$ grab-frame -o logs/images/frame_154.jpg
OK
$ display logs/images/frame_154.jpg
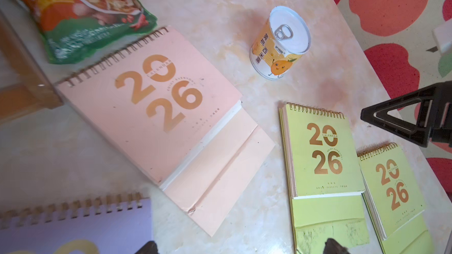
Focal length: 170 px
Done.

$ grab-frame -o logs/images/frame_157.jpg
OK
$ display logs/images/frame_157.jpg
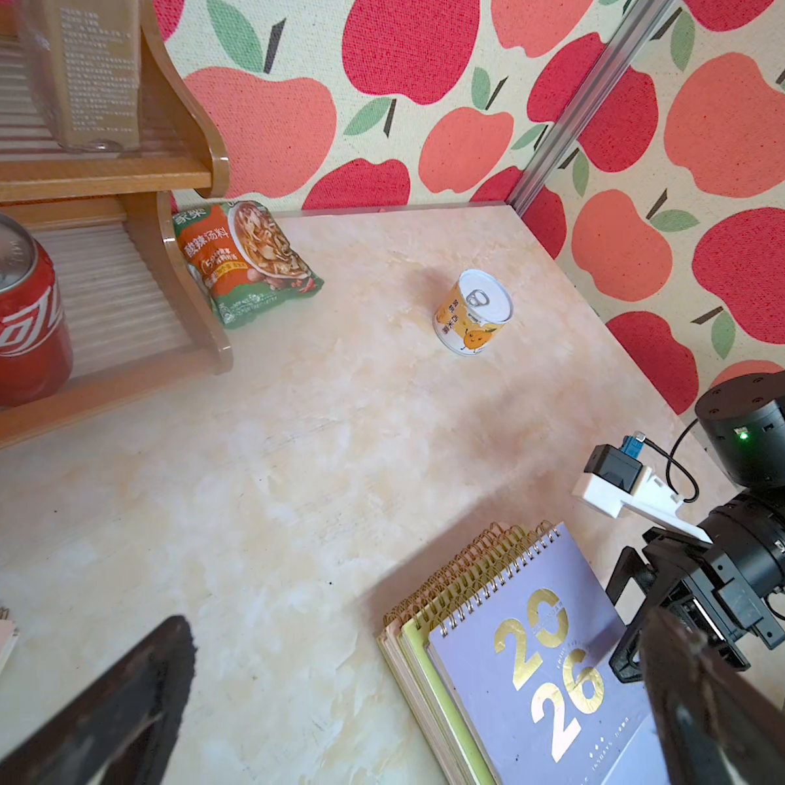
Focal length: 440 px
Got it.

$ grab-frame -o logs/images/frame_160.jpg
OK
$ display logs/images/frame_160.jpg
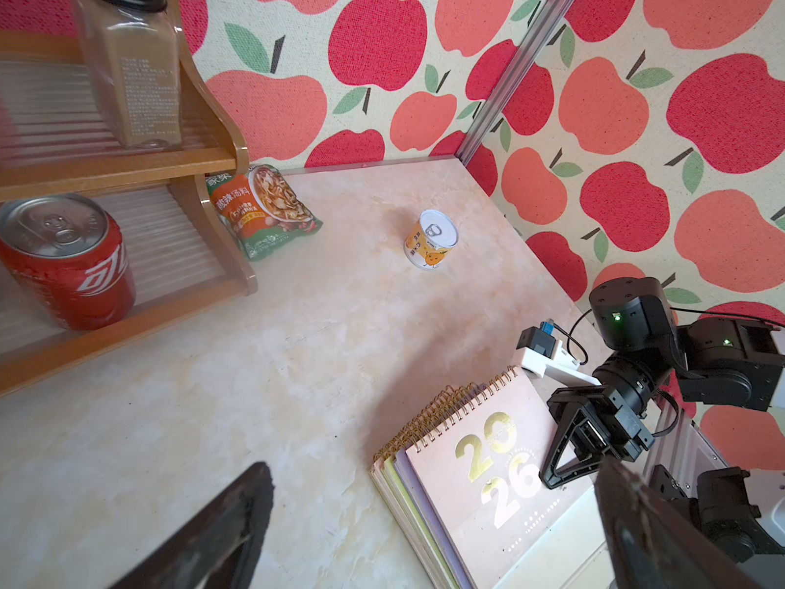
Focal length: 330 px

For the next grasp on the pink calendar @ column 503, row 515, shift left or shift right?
right
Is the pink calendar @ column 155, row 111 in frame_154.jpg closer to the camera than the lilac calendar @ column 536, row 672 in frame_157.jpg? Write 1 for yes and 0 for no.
1
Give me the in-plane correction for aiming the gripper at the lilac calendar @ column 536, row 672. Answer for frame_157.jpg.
right: 3.4 inches / down: 8.2 inches
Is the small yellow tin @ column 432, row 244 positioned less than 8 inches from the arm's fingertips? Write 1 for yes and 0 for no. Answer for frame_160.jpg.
0
